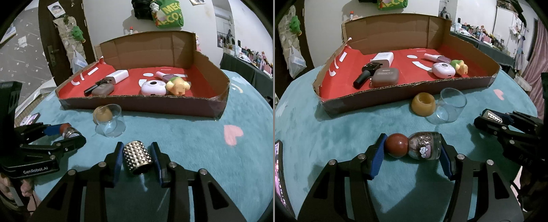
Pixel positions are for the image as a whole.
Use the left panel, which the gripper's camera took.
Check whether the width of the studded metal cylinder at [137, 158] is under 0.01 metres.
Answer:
No.
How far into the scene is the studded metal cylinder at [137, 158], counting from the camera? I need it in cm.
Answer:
Approx. 9.2 centimetres.
